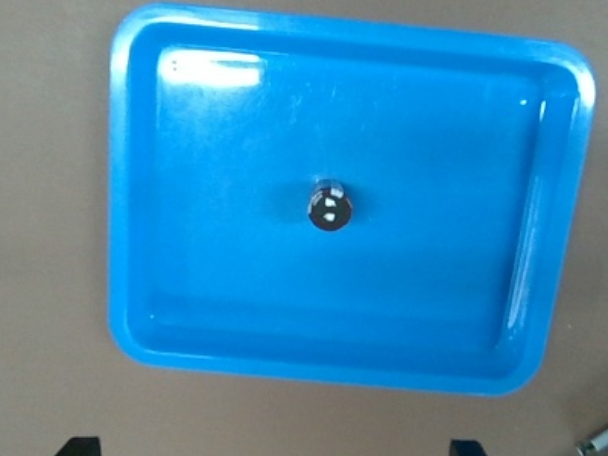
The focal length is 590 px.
- distance from camera to pixel column 186, row 310: 47.2 cm
- pixel column 5, row 5 range from camera: 42.3 cm
- pixel column 5, row 5 to pixel column 397, row 34 dist: 27.7 cm
